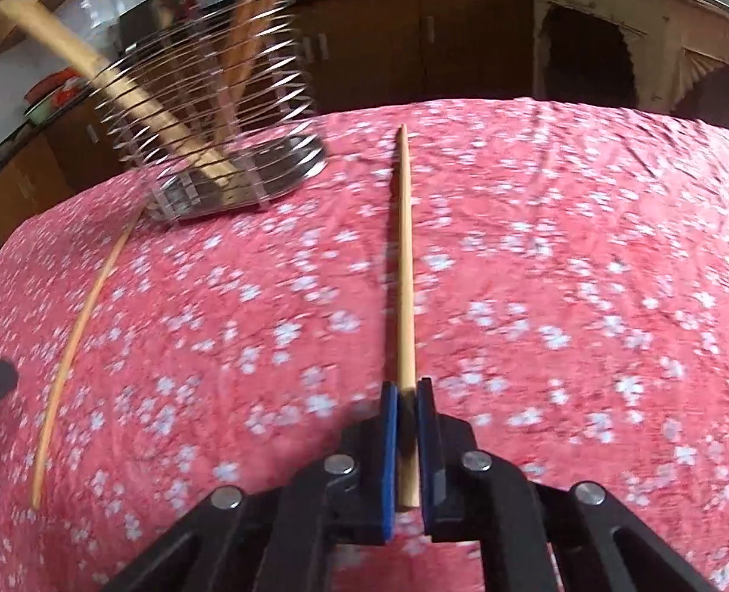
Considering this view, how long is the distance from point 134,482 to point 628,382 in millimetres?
208

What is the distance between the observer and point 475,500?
0.064 meters

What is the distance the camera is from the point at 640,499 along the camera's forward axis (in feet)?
0.271

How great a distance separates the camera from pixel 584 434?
0.342ft

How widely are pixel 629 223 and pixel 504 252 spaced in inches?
3.36

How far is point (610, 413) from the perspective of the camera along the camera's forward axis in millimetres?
106

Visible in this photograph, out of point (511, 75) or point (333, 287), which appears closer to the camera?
point (333, 287)

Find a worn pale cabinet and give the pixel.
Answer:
(676,46)

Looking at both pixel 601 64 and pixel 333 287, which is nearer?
pixel 333 287

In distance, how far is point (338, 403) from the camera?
5.21 inches

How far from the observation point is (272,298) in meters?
0.174

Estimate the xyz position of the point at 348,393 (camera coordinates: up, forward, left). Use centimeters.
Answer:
(-3.6, 13.4, 0.7)

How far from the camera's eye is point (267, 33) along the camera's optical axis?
15.6 cm

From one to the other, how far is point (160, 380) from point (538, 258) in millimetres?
191

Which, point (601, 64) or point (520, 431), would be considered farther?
point (601, 64)

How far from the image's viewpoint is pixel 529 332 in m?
0.136

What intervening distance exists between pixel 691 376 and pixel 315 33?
136.1 cm

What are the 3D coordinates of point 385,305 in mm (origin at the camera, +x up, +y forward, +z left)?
(-4, 158, -9)
